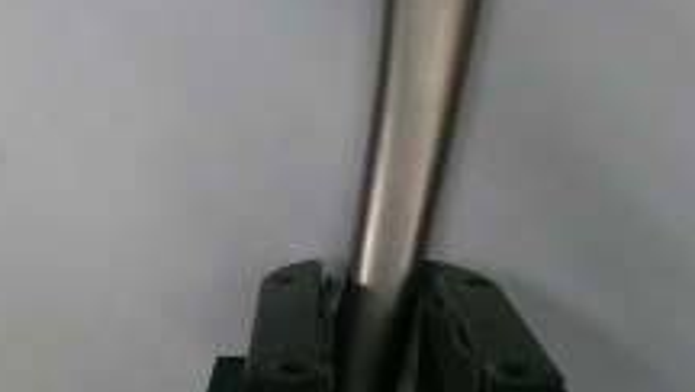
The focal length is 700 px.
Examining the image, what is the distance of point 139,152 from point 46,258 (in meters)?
0.022

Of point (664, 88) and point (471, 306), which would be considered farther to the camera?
point (664, 88)

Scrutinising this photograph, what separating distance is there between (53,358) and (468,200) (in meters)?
0.069

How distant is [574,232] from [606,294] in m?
0.011

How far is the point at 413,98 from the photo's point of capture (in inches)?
4.26

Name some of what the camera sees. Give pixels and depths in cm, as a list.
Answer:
- knife (410, 123): 10.8 cm

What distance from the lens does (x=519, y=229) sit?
11.0cm

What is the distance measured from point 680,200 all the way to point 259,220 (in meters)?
0.065

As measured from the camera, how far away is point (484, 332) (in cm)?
7.5

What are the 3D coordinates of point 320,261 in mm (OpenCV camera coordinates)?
(-4, 10, 105)

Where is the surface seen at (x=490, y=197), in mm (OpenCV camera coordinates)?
(22, 0, 110)

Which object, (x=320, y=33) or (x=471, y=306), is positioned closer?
(x=471, y=306)

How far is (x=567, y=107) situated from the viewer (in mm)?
111

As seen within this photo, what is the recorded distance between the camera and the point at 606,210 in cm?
11.0

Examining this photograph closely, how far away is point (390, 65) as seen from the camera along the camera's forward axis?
10.9 centimetres

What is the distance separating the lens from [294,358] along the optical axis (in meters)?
0.070

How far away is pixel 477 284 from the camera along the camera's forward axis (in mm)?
90
